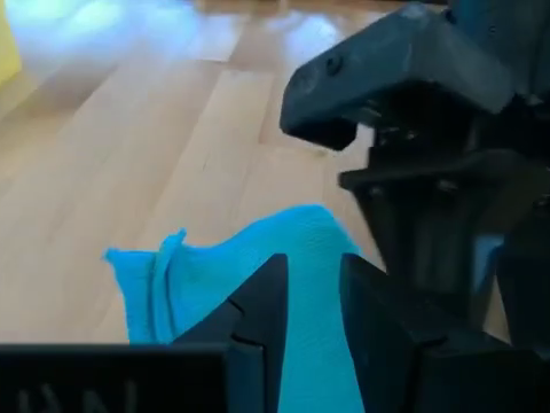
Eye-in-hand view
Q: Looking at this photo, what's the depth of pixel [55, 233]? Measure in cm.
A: Estimated at 20.0 cm.
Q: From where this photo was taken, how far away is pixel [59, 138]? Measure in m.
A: I'd estimate 0.259 m.
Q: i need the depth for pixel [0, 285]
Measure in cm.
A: I'd estimate 17.7 cm.
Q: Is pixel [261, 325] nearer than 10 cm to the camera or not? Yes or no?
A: Yes.
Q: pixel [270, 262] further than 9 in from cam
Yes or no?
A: No.
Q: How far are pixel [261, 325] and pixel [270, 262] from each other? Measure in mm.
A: Around 34 mm, point to point.
